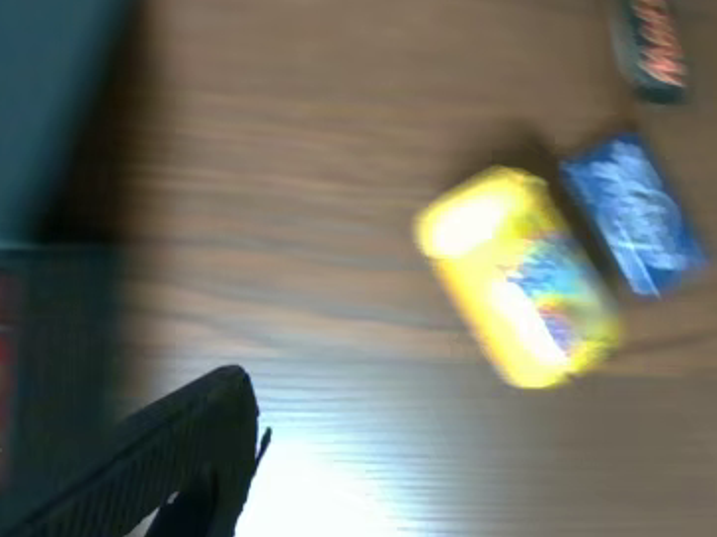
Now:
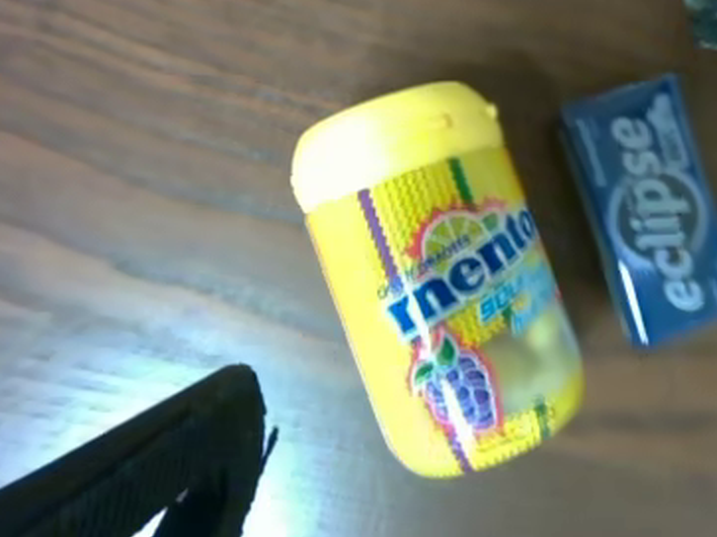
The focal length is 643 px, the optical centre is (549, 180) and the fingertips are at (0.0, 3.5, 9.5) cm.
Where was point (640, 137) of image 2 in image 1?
[611, 171]
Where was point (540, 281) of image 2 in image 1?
[584, 269]
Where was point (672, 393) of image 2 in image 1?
[677, 323]
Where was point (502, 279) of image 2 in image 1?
[561, 273]
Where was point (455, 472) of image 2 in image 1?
[554, 383]
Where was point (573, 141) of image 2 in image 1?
[569, 181]
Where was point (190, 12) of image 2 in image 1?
[332, 155]
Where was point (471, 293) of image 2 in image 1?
[544, 285]
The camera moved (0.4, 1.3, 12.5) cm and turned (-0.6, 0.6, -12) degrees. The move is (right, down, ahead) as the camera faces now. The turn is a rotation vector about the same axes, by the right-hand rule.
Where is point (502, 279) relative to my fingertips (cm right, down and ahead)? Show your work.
In image 1: (561, 273)
Lens distortion: small, but there's too little parallax to triangulate reliably
Depth: about 16.2 cm
Right of the camera = (x - centre x) * depth / focal length = (502 - 549) * 16.2 / 643 = -1.2 cm
Down from the camera = (y - centre y) * depth / focal length = (279 - 180) * 16.2 / 643 = 2.5 cm
From the fingertips = (right, down, depth) - fingertips = (-1.2, 2.5, 16.2) - (0.0, 3.5, 9.5) = (-1.2, -1.0, 6.7) cm
Between the fingers? no
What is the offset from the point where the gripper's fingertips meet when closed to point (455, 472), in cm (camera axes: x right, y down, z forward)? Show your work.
In image 1: (554, 383)
Lens distortion: small
With the camera's turn undone = (554, 383) rotated by (0.6, -0.6, 12) degrees = (506, 372)
Shift in y = 372 - 472 = -100 px
Pixels from centre = 372 - 180 = 192 px
Depth = (focal length * move down - pixels from centre * move ahead) / shift = (643 * 1.3 - 192 * 12.5) / (-100) = (835.9 - 2400) / (-100) = -1564.1 / (-100) = 15.6 cm
Right of the camera = (x - centre x) * depth / focal length = (455 - 549) * 15.6 / 643 = -2.3 cm
Down from the camera = (y - centre y) * depth / focal length = (472 - 180) * 15.6 / 643 = 7.1 cm
From the fingertips = (right, down, depth) - fingertips = (-2.3, 7.1, 15.6) - (0.0, 3.5, 9.5) = (-2.3, 3.6, 6.1) cm
Between the fingers? no
